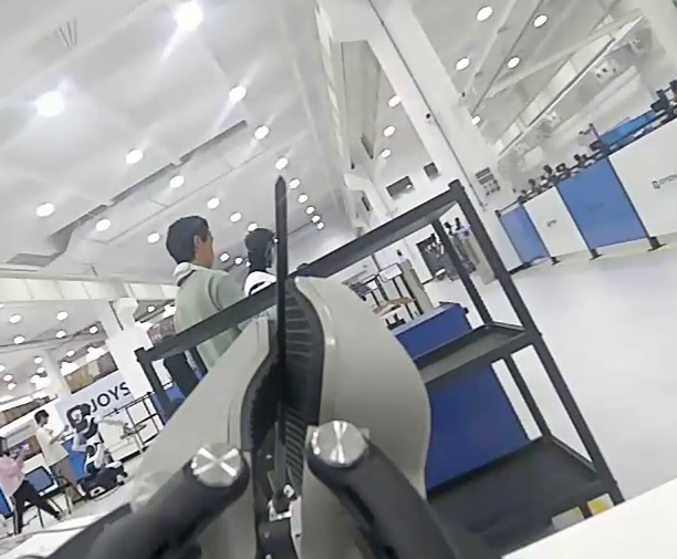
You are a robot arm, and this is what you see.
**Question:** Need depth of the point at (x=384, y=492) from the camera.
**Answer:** The depth is 8.1 centimetres.

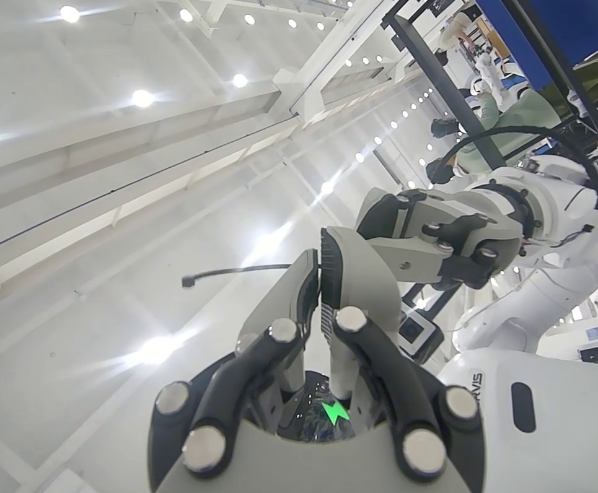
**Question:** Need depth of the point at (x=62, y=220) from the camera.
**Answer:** The depth is 350.2 centimetres.

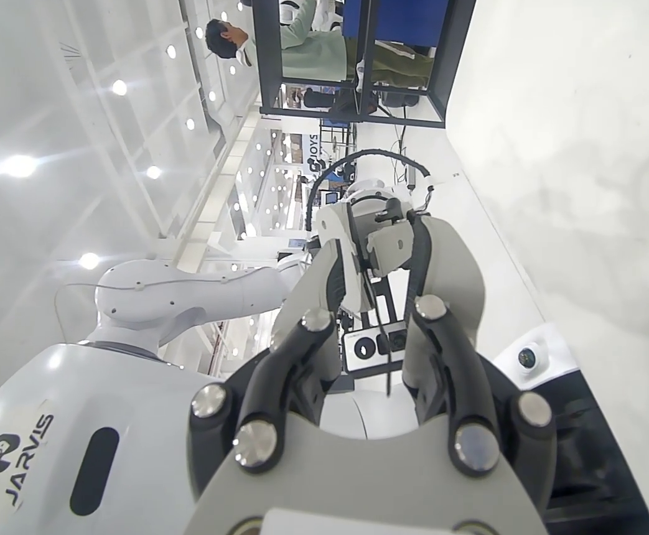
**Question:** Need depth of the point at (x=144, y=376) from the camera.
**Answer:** The depth is 34.5 centimetres.

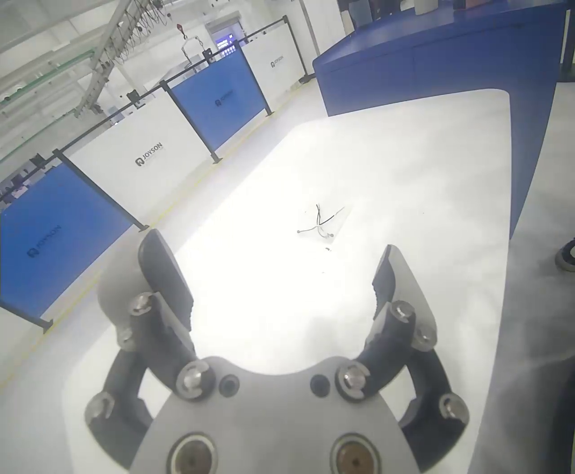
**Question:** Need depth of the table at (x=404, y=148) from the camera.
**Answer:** The depth is 43.0 centimetres.

